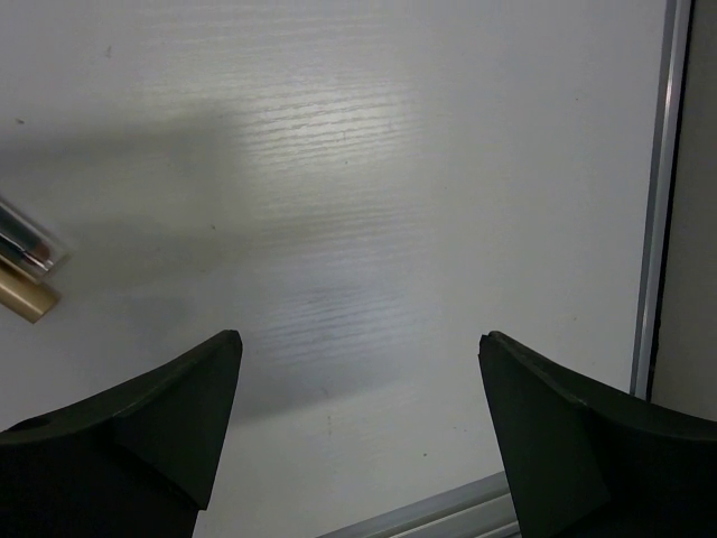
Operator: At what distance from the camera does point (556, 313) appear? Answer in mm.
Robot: Somewhere near 266 mm.
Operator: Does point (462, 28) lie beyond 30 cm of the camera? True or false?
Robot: False
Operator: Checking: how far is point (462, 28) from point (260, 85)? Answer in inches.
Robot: Best guess: 3.8 in.
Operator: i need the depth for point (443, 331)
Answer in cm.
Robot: Roughly 24.3 cm.
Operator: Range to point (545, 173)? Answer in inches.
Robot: About 9.4 in.
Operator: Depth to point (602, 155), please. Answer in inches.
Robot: 9.7 in from the camera.
